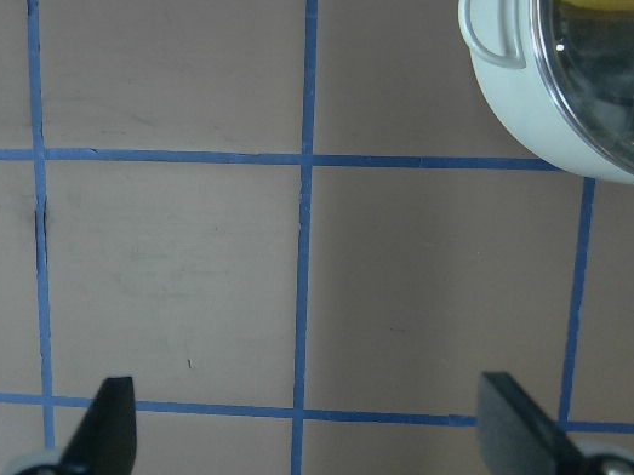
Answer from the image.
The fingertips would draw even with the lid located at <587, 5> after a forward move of 24.5 cm.
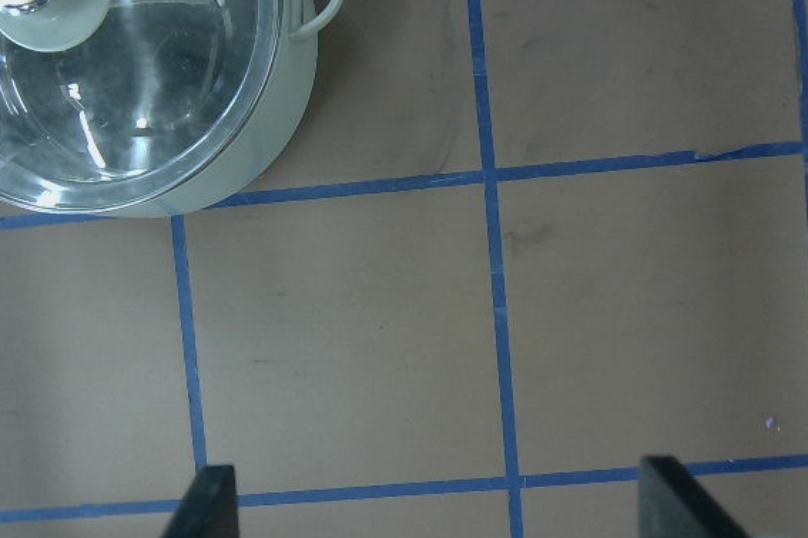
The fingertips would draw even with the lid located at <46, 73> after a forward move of 29.9 cm.
